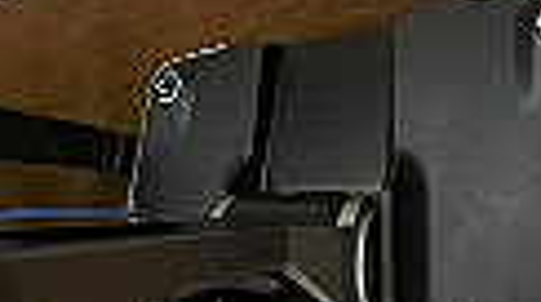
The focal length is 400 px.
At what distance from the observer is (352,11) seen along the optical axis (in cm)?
76.0

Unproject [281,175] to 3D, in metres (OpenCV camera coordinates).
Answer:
(0.016, 0.033, 0.546)

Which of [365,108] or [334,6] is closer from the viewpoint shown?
[365,108]

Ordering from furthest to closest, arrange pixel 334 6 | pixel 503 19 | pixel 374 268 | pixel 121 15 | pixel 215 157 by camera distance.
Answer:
1. pixel 121 15
2. pixel 334 6
3. pixel 215 157
4. pixel 503 19
5. pixel 374 268

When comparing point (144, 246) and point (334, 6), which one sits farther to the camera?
point (334, 6)

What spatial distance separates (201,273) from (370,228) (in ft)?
0.655

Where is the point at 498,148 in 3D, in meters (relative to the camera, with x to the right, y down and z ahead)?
(0.229, -0.002, 0.392)

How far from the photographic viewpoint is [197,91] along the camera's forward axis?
0.629m

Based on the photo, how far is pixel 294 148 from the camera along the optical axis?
550 mm

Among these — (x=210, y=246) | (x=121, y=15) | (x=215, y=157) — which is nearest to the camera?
(x=210, y=246)

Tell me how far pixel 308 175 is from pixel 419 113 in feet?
0.535

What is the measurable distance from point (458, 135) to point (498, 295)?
0.521ft

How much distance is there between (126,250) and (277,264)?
119mm

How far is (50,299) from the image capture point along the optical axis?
0.161 m

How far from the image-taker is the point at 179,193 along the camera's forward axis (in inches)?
23.64

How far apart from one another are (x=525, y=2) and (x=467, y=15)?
5.5 cm

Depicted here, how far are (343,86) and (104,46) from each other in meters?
0.839

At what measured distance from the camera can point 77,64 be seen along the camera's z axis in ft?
3.880

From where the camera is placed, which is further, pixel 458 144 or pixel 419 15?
pixel 419 15

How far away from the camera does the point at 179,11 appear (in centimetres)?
100.2

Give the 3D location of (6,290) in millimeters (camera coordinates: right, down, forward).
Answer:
(-93, 50, 146)

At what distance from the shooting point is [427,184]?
1.347 feet

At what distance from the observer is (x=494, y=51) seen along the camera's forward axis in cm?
41.3
